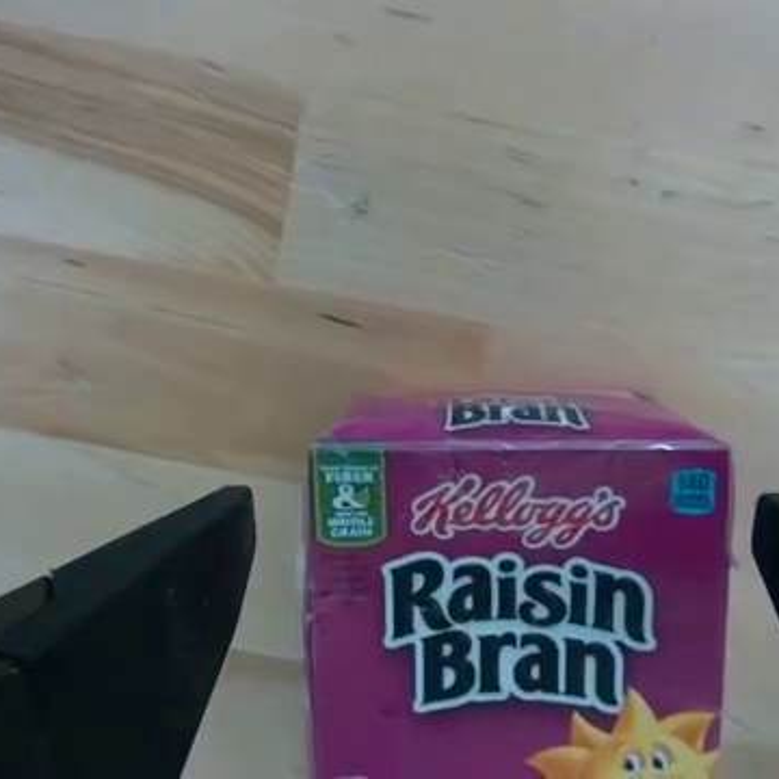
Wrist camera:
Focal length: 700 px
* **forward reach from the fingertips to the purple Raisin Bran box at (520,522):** 0.8 cm
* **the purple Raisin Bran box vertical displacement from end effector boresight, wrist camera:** 0.6 cm down
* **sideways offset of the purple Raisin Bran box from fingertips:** 0.3 cm right
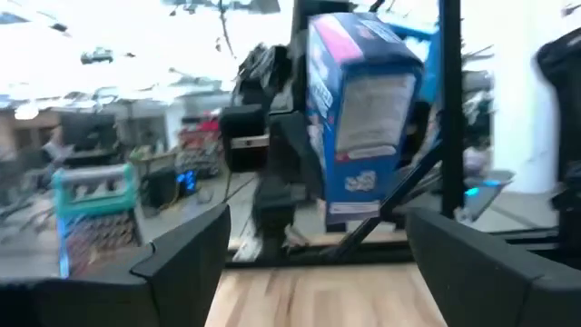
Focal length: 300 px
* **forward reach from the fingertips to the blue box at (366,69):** 4.5 cm
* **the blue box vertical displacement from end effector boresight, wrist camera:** 5.1 cm up
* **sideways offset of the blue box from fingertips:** 2.3 cm right
